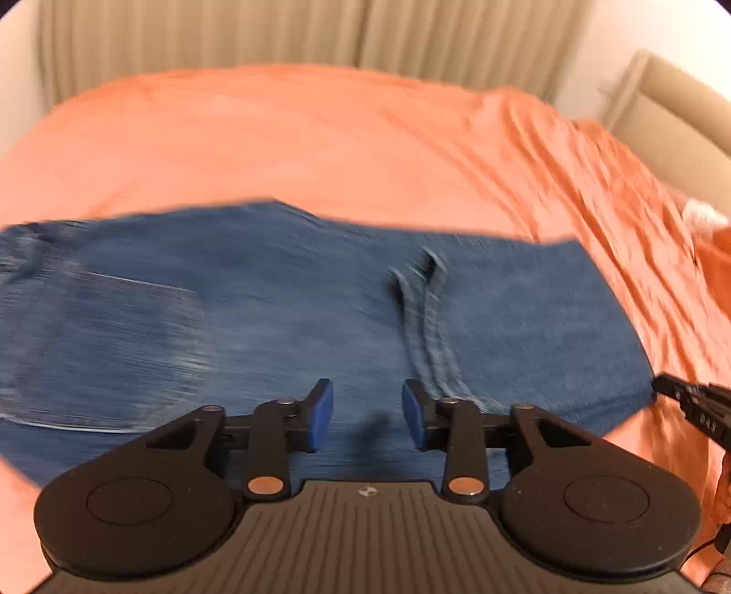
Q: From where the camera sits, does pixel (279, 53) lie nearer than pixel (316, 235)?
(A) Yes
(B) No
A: (B) No
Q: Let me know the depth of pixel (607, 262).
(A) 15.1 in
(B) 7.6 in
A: (A) 15.1 in
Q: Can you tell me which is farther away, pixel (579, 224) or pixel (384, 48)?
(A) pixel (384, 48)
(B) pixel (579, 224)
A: (A) pixel (384, 48)
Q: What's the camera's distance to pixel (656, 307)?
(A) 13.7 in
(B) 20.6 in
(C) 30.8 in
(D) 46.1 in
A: (A) 13.7 in
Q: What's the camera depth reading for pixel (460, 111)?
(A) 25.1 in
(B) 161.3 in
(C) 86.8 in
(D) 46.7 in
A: (A) 25.1 in
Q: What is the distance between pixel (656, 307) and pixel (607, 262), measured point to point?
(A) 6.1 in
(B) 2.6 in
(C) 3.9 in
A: (C) 3.9 in
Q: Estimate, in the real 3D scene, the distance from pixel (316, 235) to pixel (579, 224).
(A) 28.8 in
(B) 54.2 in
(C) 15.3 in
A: (C) 15.3 in
